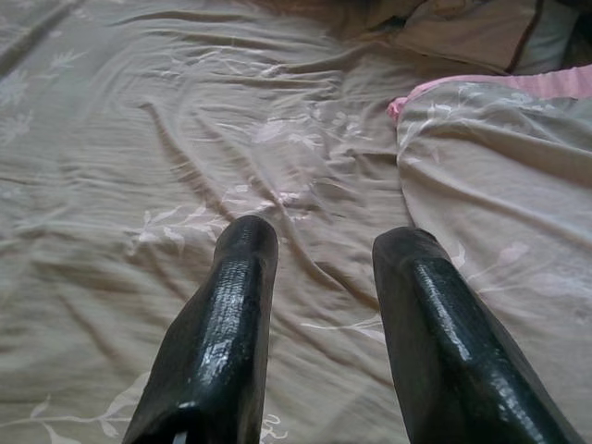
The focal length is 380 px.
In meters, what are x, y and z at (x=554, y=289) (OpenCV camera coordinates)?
(0.208, 0.056, 0.301)

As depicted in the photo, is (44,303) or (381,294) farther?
(44,303)

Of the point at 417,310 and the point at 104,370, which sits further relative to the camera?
the point at 104,370

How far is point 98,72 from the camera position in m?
0.637

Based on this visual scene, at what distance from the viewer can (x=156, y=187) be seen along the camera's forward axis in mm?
495

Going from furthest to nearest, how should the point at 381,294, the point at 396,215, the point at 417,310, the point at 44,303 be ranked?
the point at 396,215, the point at 44,303, the point at 381,294, the point at 417,310

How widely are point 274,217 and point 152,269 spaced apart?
15.5 cm

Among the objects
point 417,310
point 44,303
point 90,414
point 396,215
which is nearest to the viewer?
point 417,310

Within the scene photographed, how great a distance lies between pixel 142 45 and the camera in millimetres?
687

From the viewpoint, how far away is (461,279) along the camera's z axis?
2.83 inches

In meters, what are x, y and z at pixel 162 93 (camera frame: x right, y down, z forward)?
(-0.231, -0.213, 0.613)

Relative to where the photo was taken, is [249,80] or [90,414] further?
[249,80]

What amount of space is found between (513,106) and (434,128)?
0.310ft

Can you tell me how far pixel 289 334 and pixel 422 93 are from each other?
354 millimetres

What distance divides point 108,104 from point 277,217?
358mm

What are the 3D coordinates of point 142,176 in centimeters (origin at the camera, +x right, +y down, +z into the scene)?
(-21.7, -6.2, 50.7)

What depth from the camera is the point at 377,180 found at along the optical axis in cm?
52.7

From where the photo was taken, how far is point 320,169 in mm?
520

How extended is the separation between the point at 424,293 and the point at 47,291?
0.454 meters

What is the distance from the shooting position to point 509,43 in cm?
67.6

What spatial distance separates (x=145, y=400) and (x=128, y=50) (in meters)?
0.766

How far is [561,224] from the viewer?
13.49 inches

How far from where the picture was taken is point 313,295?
1.370 ft
